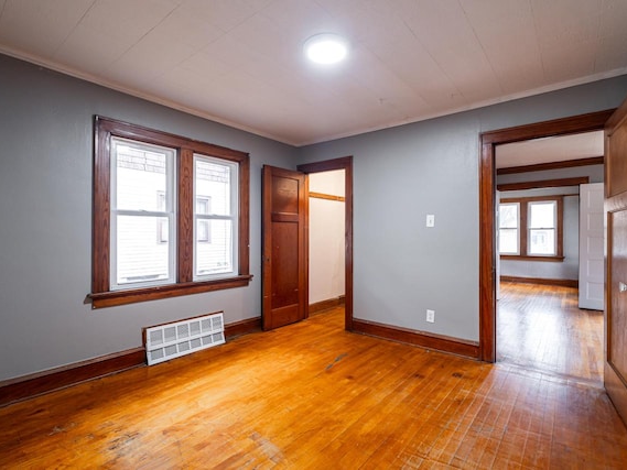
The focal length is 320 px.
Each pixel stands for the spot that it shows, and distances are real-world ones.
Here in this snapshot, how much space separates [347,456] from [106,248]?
2484 millimetres

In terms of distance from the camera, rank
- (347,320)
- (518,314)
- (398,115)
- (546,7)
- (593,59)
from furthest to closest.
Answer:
1. (518,314)
2. (347,320)
3. (398,115)
4. (593,59)
5. (546,7)

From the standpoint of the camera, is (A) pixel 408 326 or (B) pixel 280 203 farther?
(B) pixel 280 203

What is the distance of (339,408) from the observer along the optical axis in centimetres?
228

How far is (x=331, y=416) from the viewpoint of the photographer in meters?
2.18

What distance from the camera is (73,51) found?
2.31 m

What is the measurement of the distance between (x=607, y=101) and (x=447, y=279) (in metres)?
1.97

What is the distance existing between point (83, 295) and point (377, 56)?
3014 mm

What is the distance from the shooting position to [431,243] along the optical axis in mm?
3468

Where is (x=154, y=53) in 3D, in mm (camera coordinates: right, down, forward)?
(-1149, -1317, 2327)

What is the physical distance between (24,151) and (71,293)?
1.14 m

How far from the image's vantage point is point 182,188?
3321mm

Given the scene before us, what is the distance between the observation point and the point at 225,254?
12.7 ft

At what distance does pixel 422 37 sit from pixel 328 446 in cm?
263

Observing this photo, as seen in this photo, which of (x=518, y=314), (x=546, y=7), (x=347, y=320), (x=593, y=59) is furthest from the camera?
(x=518, y=314)

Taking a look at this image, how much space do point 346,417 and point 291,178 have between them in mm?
3094

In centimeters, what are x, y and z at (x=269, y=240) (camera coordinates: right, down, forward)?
(-57, 7, 418)

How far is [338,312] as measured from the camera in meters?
5.14

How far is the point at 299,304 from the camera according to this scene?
4594mm

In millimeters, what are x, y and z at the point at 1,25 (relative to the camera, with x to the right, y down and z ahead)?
(-1963, -1318, 2024)

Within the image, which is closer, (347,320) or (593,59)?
(593,59)

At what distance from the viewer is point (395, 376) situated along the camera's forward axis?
9.14ft

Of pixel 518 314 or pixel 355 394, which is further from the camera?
pixel 518 314
